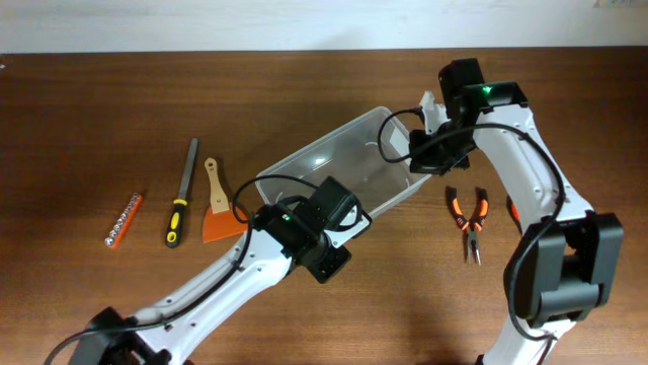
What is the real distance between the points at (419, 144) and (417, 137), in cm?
1.3
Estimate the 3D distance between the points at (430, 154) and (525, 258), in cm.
30.1
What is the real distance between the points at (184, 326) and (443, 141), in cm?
47.6
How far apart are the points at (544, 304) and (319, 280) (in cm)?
32.8
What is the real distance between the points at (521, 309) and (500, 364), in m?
0.172
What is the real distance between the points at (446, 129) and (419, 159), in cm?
6.4
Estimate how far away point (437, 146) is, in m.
0.741
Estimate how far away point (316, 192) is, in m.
0.618
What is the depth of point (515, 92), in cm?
60.7
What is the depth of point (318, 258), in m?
0.676
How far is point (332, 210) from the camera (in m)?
0.611
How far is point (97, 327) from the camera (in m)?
0.412
